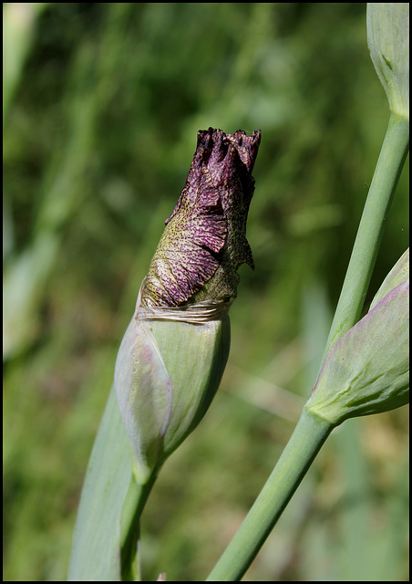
the green plant stalk at (341, 325) depth estimate	6.7 inches.
